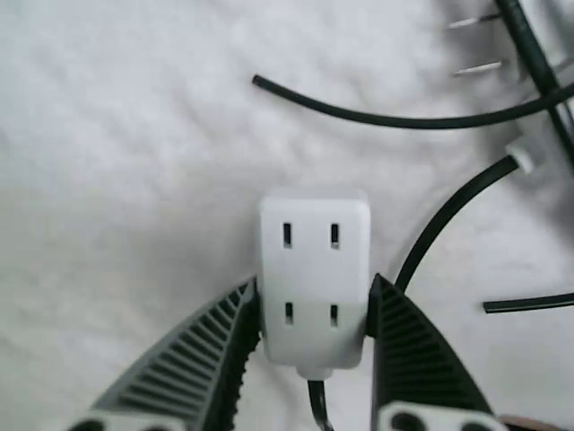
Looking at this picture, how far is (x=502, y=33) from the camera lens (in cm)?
11.8

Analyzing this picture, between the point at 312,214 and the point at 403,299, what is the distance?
1.38 inches

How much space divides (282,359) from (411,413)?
47 mm

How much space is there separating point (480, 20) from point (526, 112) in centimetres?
3.1

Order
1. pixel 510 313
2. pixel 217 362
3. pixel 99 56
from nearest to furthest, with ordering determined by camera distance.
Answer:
pixel 217 362 → pixel 99 56 → pixel 510 313

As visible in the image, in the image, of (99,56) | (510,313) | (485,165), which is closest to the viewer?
(99,56)

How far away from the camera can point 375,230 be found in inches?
5.93

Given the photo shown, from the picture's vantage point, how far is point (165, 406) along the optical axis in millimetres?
78

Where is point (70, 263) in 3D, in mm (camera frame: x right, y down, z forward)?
(-81, 18, 152)

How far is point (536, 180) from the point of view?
0.14 meters

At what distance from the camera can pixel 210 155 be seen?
134mm

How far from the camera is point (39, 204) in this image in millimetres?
140

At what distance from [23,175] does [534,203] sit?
178mm

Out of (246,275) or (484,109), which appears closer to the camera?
(484,109)

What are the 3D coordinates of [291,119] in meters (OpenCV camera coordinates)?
(0.001, -0.031, 0.129)

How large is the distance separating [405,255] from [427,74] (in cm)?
6.7

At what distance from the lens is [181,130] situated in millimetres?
129

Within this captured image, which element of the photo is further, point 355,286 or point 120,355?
point 120,355

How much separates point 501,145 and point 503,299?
70 mm

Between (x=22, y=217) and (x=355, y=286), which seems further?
(x=22, y=217)

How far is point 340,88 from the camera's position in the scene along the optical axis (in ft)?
0.41

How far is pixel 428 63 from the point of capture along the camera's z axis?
123 mm

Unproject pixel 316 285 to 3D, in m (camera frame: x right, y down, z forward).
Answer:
(0.007, 0.018, 0.108)
